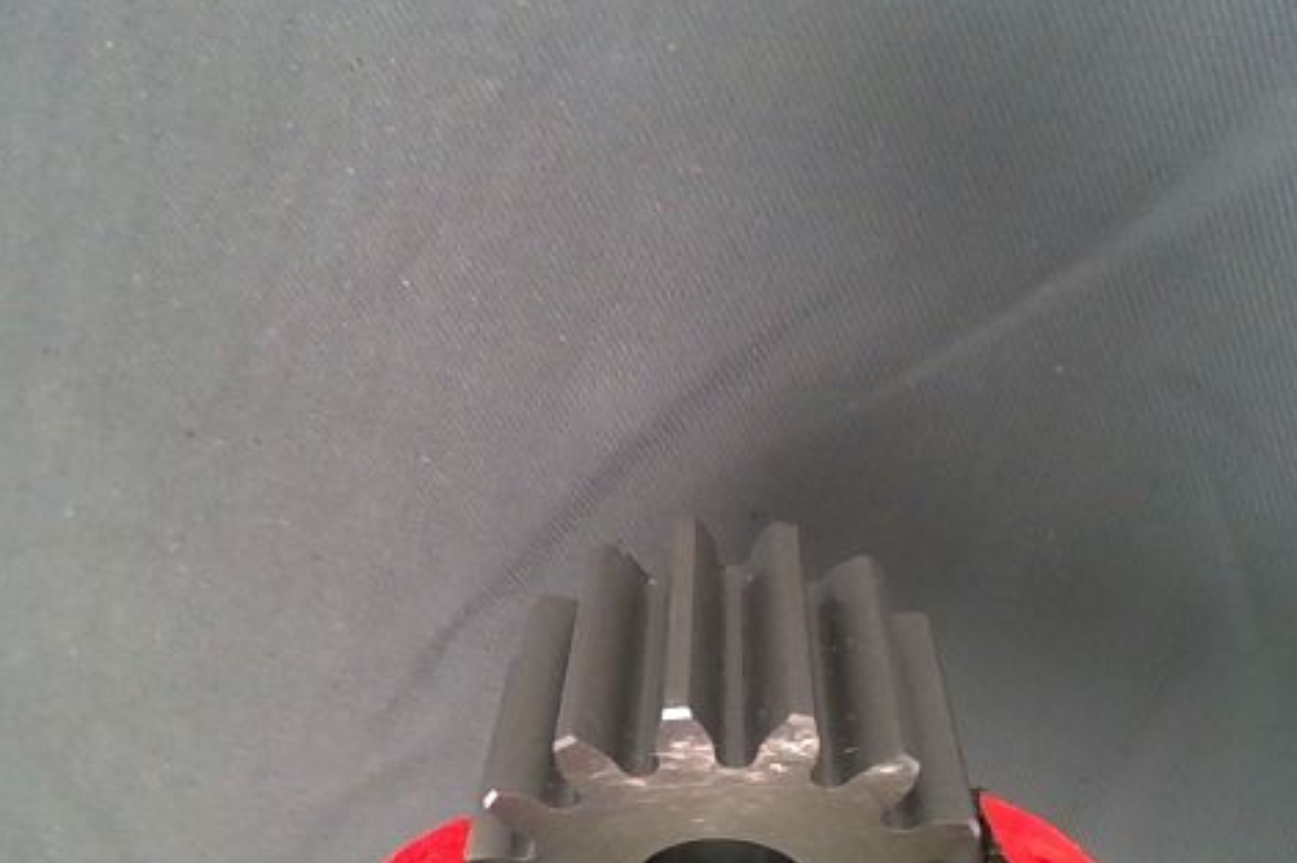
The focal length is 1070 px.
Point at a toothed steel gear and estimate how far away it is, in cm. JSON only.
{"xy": [729, 820], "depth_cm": 8.1}
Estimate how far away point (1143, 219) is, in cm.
14.8
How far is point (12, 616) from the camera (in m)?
0.195
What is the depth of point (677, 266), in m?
0.157
